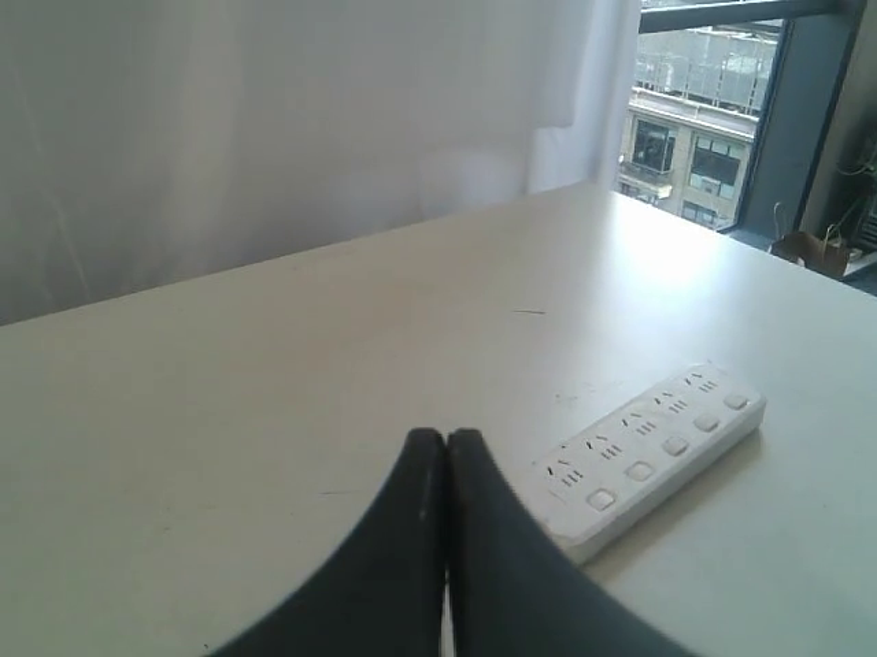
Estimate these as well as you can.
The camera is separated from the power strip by 46.6 centimeters.
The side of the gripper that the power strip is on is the right.
